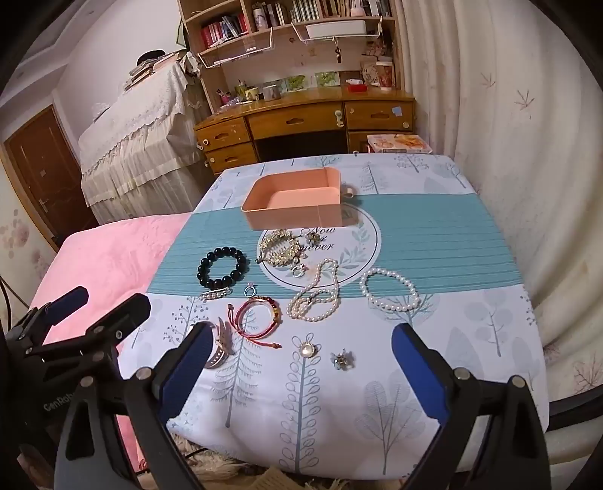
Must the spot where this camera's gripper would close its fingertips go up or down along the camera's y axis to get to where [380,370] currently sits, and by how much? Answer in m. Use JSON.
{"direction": "down", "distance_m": 0.087}

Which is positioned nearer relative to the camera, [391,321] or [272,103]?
[391,321]

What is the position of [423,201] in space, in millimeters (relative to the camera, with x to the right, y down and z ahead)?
(235, -114, 393)

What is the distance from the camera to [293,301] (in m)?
0.306

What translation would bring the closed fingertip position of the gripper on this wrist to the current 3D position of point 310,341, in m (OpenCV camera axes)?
(0.009, 0.062, 0.138)

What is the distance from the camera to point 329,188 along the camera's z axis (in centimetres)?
46.5

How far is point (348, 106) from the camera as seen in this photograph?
35.10 inches

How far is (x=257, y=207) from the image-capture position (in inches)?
17.68

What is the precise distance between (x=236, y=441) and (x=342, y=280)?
25.2 cm

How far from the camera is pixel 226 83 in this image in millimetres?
1237

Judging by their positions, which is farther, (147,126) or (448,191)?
(147,126)

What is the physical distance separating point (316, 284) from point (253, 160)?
1113 millimetres

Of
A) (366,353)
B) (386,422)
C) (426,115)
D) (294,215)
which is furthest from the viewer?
(426,115)

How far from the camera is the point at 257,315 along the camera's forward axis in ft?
1.002

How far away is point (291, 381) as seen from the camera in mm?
238

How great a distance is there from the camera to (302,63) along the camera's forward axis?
1.117 meters

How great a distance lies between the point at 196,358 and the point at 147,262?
72.2cm

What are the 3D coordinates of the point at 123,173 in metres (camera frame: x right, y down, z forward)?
(-1.312, -0.631, 1.220)

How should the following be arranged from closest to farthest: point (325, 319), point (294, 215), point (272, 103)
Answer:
point (325, 319), point (294, 215), point (272, 103)

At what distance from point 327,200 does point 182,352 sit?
15.84 inches

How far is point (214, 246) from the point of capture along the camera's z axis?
41.8 cm

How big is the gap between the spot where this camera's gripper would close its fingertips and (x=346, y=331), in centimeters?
15.5

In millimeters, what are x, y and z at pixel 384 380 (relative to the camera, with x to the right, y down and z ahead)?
(90, 132, 218)

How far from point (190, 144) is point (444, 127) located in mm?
1370

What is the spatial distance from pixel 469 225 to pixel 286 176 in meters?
0.376

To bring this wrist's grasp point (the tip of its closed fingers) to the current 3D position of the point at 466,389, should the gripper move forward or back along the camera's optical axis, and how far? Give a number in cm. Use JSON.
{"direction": "back", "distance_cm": 7.3}

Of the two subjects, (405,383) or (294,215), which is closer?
(405,383)
